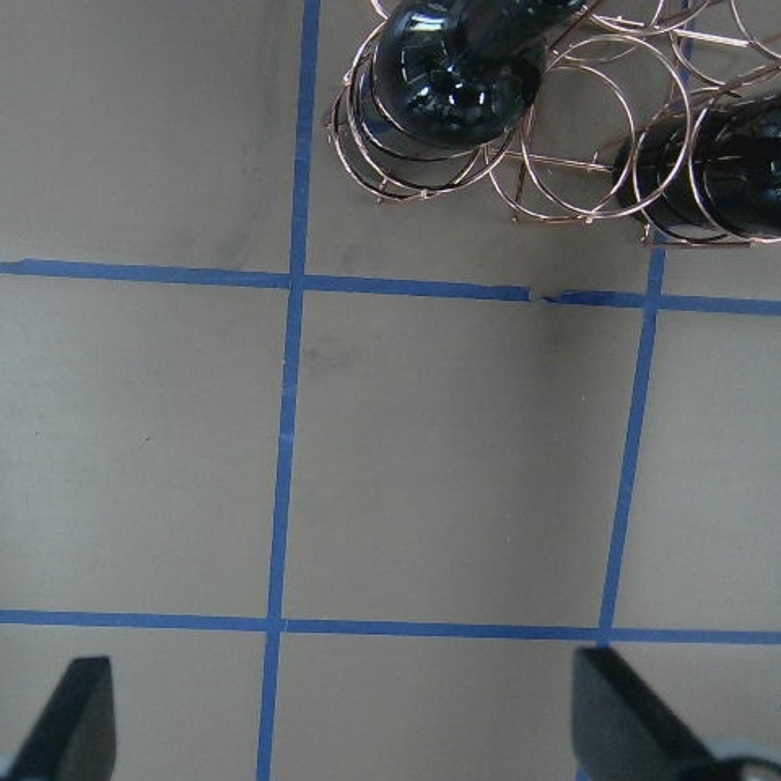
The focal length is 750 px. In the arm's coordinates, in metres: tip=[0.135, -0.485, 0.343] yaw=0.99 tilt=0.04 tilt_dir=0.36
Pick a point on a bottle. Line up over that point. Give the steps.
Bottle: pixel (746, 145)
Spot straight below the gripper: (283, 417)
Error right in the picture ≈ 0.212 m
Error up in the picture ≈ 0.146 m
Picture right, in the arm's axes = (cos(yaw), sin(yaw)) = (cos(0.99), sin(0.99)) = (0.549, 0.836)
Picture up, in the arm's axes = (-sin(yaw), cos(yaw)) = (-0.836, 0.549)
Move = error right × picture right + error up × picture up = 0.212 × (0.549, 0.836) + 0.146 × (-0.836, 0.549) = (-0.006, 0.257) m
Goal = tip + move = (0.135, -0.485) + (-0.006, 0.257) = (0.129, -0.228) m
Distance to move = √((-0.006)² + 0.257²) = 0.257 m
Lined up before the move (within 0.02 m)? 0.257 ≥ 0.02, so no
